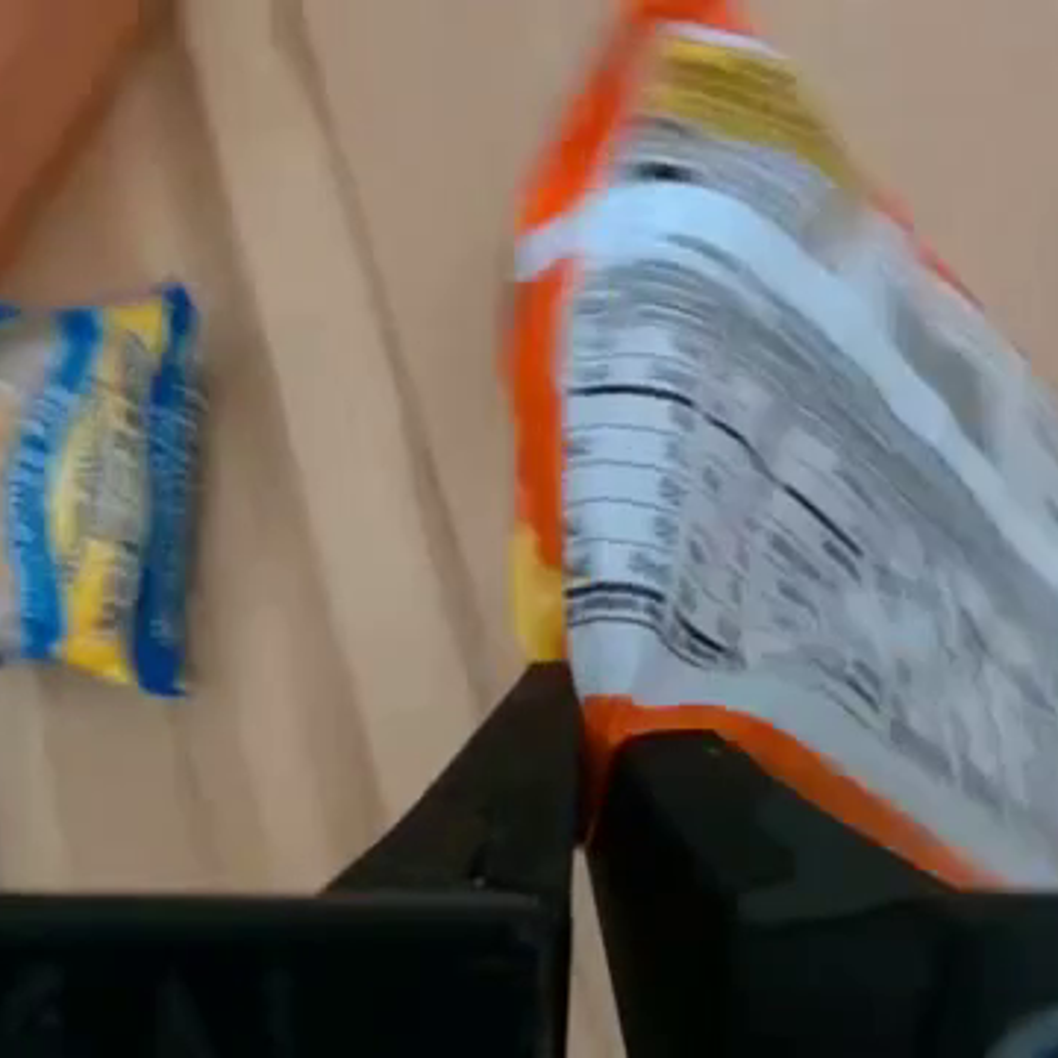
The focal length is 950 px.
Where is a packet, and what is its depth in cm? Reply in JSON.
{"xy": [66, 498], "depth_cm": 31.7}
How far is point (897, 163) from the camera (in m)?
0.231
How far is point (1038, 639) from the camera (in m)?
0.149
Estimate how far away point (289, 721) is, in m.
0.302
